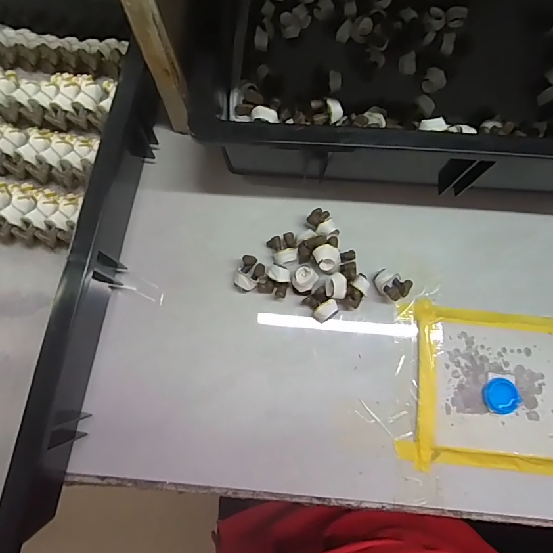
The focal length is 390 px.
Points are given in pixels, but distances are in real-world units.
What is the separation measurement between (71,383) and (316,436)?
8.38 inches

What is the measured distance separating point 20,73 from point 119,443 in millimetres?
334

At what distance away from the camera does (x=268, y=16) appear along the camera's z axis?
1.288 ft

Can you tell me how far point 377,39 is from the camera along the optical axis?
0.38 metres

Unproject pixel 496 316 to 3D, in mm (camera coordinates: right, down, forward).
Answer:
(204, 37, 361)

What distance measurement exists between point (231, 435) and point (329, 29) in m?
0.40

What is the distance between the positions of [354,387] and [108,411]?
0.22m

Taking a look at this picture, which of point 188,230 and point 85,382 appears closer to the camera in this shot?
point 85,382

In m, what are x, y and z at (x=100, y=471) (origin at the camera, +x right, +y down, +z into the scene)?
(-0.147, 0.163, 0.326)

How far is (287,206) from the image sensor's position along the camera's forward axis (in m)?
0.38

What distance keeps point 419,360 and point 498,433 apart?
90 millimetres

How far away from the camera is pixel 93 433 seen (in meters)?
0.33

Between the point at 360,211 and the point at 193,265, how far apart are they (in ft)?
0.55

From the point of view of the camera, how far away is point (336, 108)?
341mm

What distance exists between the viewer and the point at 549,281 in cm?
37.5

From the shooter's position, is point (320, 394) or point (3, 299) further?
point (320, 394)

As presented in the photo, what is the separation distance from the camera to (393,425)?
0.34 m

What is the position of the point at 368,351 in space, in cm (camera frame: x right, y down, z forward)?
(8.4, 6.8, 35.6)

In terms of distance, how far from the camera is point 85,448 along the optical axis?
327mm

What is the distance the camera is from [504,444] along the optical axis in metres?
0.34
